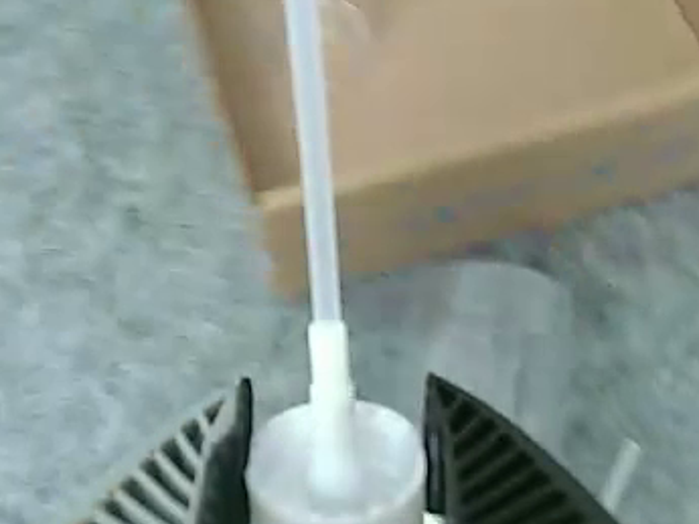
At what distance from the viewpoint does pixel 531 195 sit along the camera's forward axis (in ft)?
0.84

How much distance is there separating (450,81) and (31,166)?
143 mm

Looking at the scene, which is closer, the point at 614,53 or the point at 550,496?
the point at 550,496

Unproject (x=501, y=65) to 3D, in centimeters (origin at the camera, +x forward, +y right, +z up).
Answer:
(31.6, 5.2, 6.7)

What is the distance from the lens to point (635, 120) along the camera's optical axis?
23.3cm

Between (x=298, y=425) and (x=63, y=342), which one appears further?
(x=63, y=342)

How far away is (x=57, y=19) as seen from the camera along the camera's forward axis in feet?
1.13

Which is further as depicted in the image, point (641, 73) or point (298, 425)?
point (641, 73)

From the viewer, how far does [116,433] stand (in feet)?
0.85

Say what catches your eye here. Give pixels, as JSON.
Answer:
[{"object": "tube", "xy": [313, 122]}]

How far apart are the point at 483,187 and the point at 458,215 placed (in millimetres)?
14

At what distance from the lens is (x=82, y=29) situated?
1.123 feet

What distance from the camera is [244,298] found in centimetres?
27.8

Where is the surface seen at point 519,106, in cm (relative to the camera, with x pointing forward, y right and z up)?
(30.7, 5.7, 5.2)

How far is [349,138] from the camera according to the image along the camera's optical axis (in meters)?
0.30

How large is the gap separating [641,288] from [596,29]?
103mm

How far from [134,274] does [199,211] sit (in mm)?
29

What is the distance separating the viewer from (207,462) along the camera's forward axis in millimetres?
112
